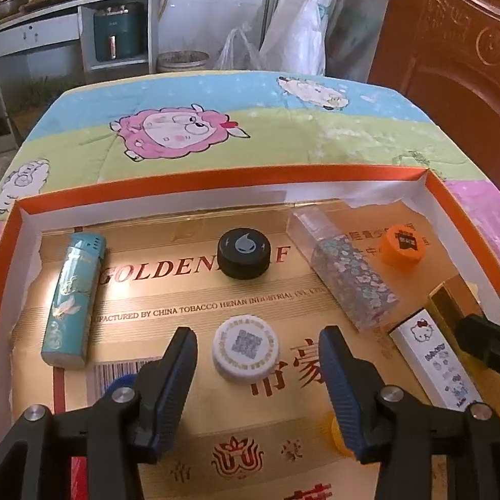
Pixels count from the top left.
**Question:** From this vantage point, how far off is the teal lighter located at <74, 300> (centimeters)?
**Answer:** 13.3 cm.

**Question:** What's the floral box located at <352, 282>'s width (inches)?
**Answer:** 1.0 in.

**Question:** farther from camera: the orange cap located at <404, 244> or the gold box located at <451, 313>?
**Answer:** The orange cap.

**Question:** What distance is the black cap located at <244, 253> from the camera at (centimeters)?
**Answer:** 16.6 cm.

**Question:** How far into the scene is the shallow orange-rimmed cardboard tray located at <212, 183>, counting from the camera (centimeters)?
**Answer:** 18.5 cm.

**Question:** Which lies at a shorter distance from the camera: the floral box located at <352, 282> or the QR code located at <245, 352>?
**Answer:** The QR code.

